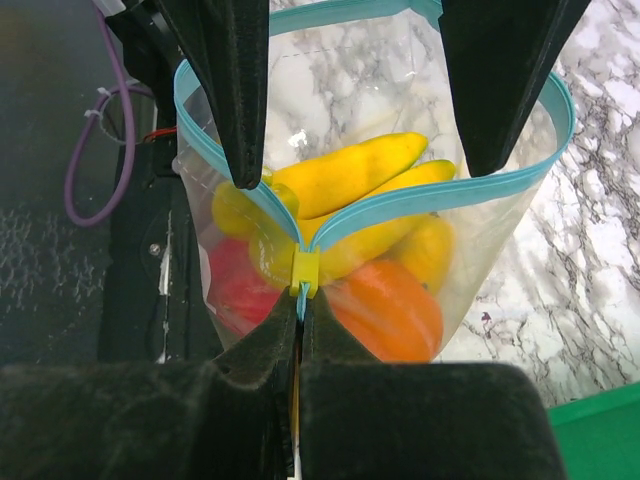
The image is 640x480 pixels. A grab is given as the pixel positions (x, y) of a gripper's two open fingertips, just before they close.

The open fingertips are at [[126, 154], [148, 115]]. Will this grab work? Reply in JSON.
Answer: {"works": false, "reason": "slips"}

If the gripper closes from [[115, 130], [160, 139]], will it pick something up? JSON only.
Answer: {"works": true}

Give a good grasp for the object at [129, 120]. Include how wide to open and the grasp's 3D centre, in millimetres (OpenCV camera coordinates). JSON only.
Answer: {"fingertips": [[121, 149], [149, 154]], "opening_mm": 30, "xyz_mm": [-189, -92, 392]}

